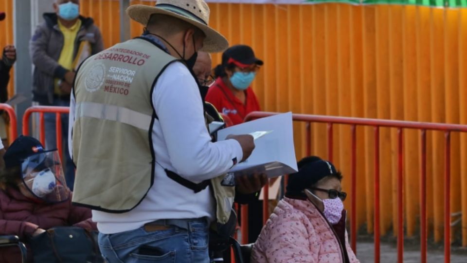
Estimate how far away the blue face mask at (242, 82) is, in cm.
1394.1
